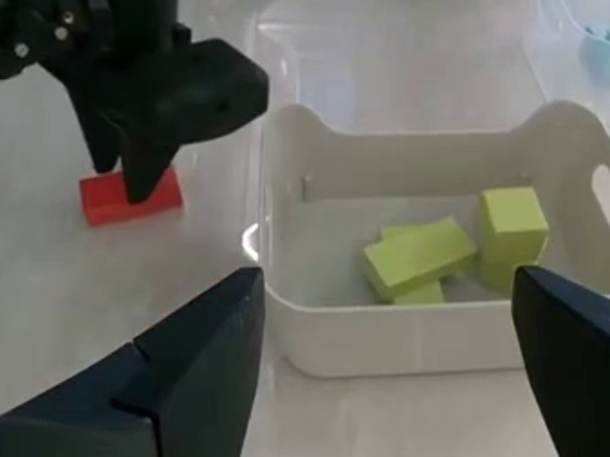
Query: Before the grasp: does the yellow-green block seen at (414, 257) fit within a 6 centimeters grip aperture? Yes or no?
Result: Yes
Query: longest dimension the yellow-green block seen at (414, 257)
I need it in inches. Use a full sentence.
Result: The object referred to as the yellow-green block seen at (414, 257) is roughly 2.5 inches long.
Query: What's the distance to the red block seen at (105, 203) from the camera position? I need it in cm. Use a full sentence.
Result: From where the picture was taken, the red block seen at (105, 203) is about 36.6 centimeters away.
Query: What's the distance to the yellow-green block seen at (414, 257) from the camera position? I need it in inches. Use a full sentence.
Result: Seen from the camera, the yellow-green block seen at (414, 257) lies at a depth of 12.9 inches.
